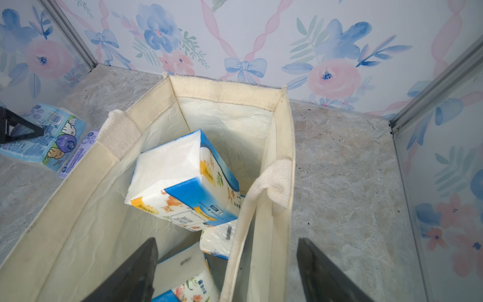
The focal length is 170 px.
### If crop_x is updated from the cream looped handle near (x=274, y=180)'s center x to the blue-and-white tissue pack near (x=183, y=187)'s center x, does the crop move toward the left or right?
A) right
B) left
B) left

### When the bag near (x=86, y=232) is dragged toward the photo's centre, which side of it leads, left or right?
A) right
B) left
A) right

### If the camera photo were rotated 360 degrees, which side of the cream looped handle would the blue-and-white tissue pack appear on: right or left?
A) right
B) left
B) left

